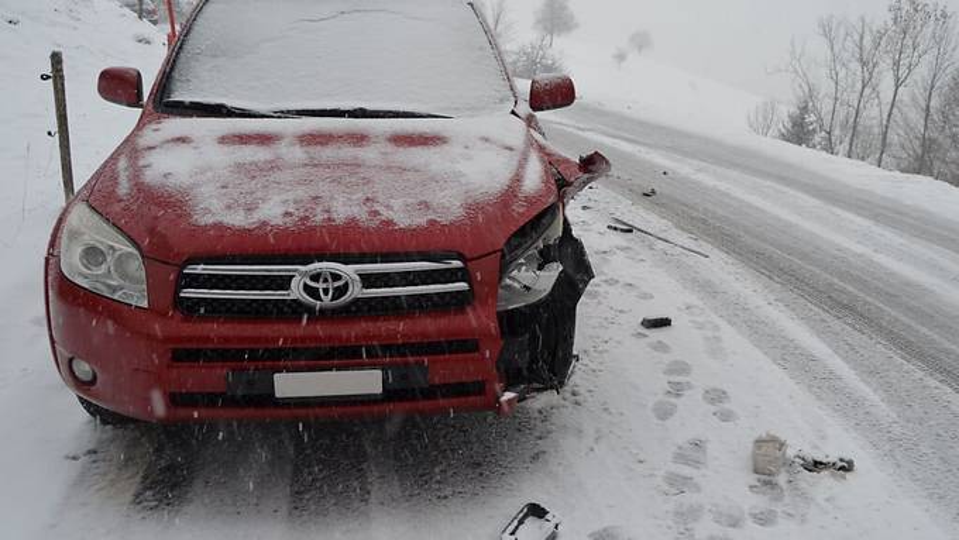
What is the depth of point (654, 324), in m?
4.059
